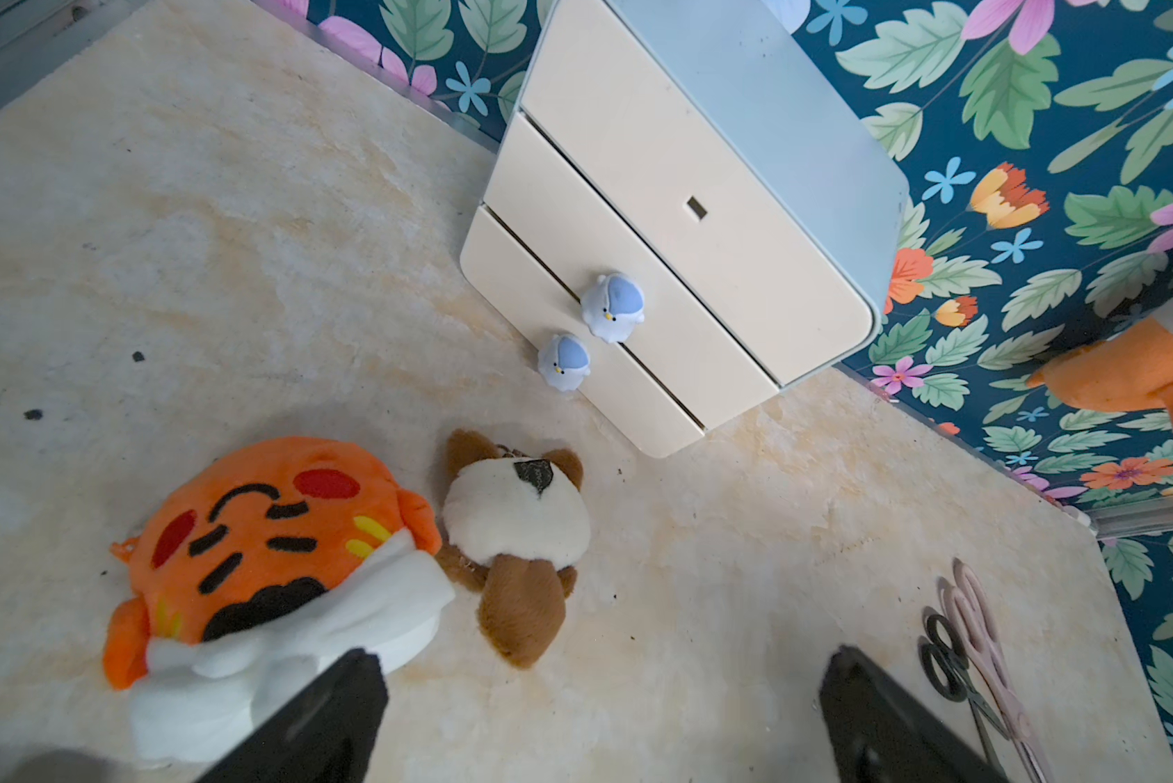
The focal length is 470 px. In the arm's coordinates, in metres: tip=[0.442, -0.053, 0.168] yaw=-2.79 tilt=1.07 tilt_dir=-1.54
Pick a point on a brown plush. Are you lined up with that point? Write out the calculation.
Brown plush: at (519, 536)
Spot straight below the gripper: (442, 678)
Error right in the picture ≈ 0.016 m
Error up in the picture ≈ 0.053 m
Picture right, in the arm's axes = (cos(yaw), sin(yaw)) = (cos(-2.79), sin(-2.79)) = (-0.939, -0.344)
Picture up, in the arm's axes = (-sin(yaw), cos(yaw)) = (0.344, -0.939)
Move = error right × picture right + error up × picture up = 0.016 × (-0.939, -0.344) + 0.053 × (0.344, -0.939) = (0.003, -0.055) m
New position = tip + move = (0.442, -0.053) + (0.003, -0.055) = (0.445, -0.108) m
Distance to move = √(0.003² + (-0.055)²) = 0.055 m
Lined up (within 0.02 m)? 0.055 ≥ 0.02, so no
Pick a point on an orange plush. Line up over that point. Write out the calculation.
Orange plush: at (269, 557)
Spot straight below the gripper: (442, 678)
Error right in the picture ≈ -0.073 m
Error up in the picture ≈ 0.031 m
Picture right, in the arm's axes = (cos(yaw), sin(yaw)) = (cos(-2.79), sin(-2.79)) = (-0.939, -0.344)
Picture up, in the arm's axes = (-sin(yaw), cos(yaw)) = (0.344, -0.939)
Move = error right × picture right + error up × picture up = -0.073 × (-0.939, -0.344) + 0.031 × (0.344, -0.939) = (0.079, -0.004) m
New position = tip + move = (0.442, -0.053) + (0.079, -0.004) = (0.521, -0.057) m
Distance to move = √(0.079² + (-0.004)²) = 0.079 m
Lined up already (within 0.02 m)? 0.079 ≥ 0.02, so no
